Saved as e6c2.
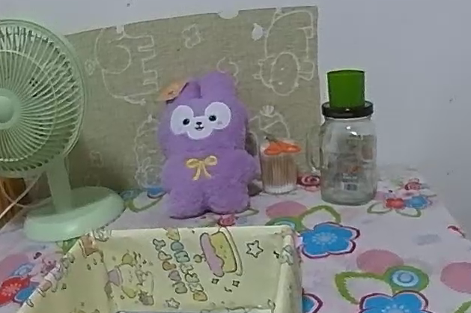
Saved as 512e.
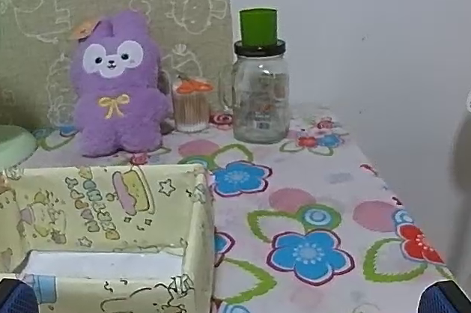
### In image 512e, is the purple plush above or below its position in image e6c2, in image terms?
Above.

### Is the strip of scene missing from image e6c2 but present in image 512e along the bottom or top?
Bottom.

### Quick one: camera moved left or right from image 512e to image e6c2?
Left.

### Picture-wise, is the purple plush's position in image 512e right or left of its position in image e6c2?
Left.

